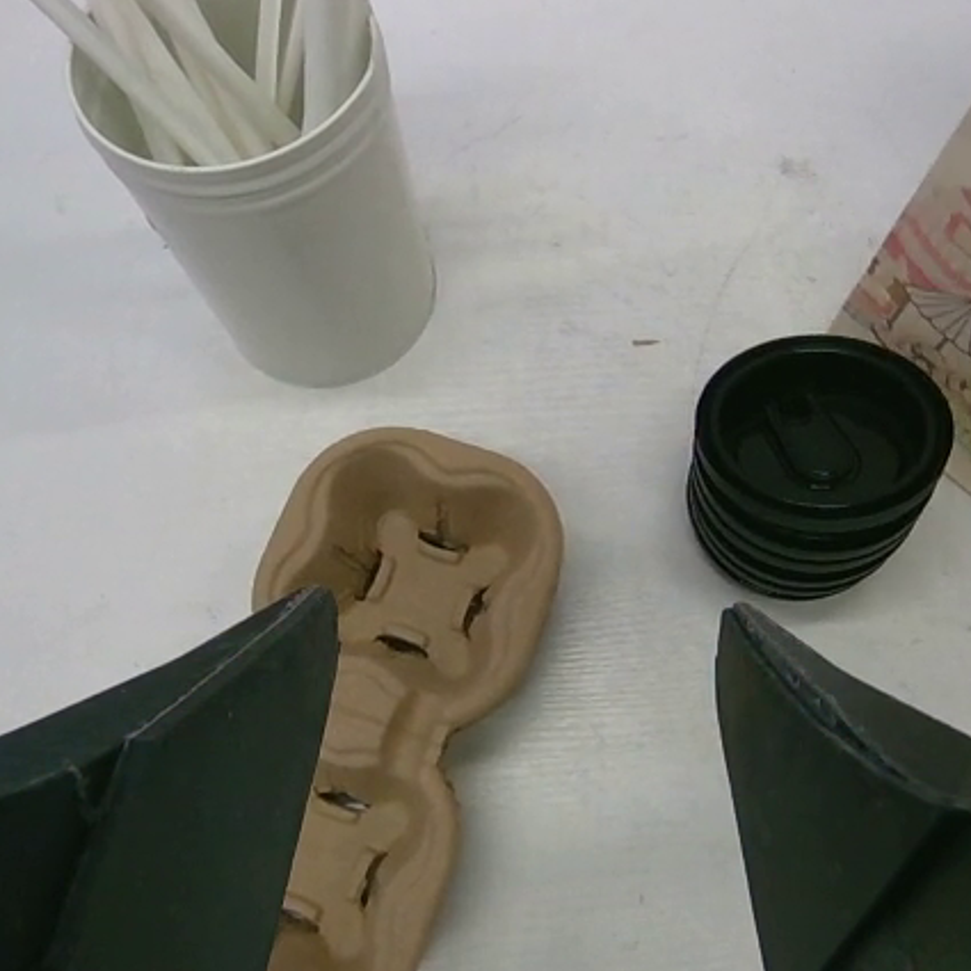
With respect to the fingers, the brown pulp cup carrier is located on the left.
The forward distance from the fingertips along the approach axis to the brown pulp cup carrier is 15 cm.
